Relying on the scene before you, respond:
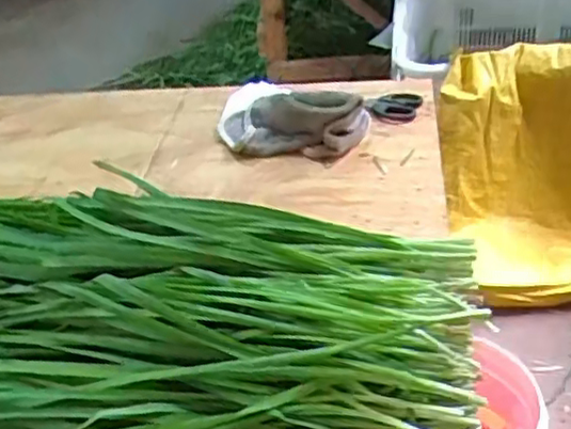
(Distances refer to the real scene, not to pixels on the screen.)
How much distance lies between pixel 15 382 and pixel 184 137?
39.6cm

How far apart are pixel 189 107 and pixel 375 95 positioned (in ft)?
0.738

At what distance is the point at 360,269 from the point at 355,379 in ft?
0.321

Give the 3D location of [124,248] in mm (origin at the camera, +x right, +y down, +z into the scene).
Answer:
(-120, 25, 534)

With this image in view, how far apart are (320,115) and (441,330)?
1.158 ft

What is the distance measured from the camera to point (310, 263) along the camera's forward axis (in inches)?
20.33

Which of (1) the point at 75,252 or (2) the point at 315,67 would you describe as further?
(2) the point at 315,67

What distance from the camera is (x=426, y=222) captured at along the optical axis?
662 millimetres

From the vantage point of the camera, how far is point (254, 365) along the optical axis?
0.449 meters

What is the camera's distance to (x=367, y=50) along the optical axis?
1.935 metres

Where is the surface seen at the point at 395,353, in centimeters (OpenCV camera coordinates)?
(7.0, 8.9, 45.3)

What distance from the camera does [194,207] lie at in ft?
1.844

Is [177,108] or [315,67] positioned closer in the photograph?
[177,108]

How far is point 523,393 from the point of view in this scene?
98.4cm

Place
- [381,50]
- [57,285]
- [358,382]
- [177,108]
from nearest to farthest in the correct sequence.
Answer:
[358,382] → [57,285] → [177,108] → [381,50]

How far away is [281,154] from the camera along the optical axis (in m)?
0.773

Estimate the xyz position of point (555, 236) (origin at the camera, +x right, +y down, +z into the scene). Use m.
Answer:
(0.535, 0.043, 1.408)

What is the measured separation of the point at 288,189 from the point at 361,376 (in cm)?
30.7

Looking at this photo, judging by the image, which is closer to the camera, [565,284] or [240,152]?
[240,152]

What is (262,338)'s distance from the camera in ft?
1.512

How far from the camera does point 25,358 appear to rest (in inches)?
19.49

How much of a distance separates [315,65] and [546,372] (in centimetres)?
109.5

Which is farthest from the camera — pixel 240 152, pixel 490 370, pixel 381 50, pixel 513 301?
pixel 381 50
